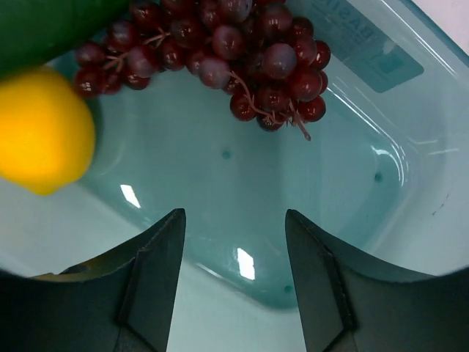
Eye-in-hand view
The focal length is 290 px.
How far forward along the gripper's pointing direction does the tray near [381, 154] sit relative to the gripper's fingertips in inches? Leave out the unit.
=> 3.7
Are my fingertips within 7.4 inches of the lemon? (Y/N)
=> Y.
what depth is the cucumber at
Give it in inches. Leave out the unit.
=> 6.2
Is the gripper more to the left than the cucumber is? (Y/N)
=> N.
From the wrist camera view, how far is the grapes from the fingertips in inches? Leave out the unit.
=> 3.8
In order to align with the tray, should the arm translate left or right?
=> right
